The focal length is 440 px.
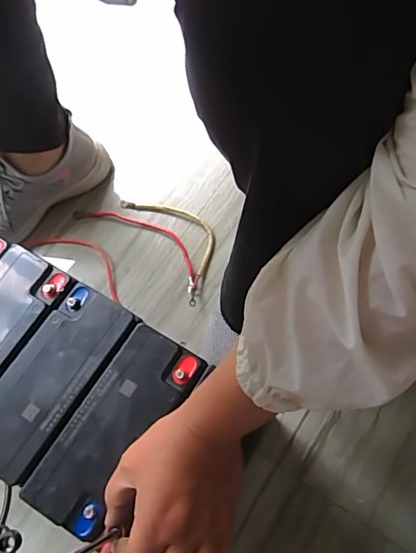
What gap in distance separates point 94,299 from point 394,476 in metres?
0.413

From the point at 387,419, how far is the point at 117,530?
35.2 cm

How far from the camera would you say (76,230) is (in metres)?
0.680

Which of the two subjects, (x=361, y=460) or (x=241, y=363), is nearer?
(x=241, y=363)

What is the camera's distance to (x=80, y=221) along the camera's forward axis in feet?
2.253

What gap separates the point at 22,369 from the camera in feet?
1.410

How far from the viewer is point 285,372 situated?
0.839 ft

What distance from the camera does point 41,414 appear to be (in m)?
0.411

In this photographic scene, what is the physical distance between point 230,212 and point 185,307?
0.525ft

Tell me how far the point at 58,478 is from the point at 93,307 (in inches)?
6.11

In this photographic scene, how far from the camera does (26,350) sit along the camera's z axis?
17.16 inches

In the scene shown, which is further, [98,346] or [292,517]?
[292,517]

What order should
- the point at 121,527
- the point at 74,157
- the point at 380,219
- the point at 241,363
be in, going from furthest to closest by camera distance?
1. the point at 74,157
2. the point at 121,527
3. the point at 241,363
4. the point at 380,219

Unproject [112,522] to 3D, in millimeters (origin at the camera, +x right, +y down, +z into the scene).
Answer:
(-78, 202, 359)

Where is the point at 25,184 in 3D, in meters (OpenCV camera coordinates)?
(-0.238, -0.119, 0.622)

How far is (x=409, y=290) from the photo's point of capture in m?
0.212

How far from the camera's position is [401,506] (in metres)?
0.498

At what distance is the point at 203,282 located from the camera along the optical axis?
2.072 feet

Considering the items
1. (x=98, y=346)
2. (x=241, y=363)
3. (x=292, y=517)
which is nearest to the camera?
(x=241, y=363)

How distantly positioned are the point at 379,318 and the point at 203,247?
441 mm

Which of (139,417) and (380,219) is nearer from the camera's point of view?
(380,219)

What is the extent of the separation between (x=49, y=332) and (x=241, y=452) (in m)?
0.217

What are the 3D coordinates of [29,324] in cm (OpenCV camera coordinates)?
(-17.0, 4.8, 44.4)
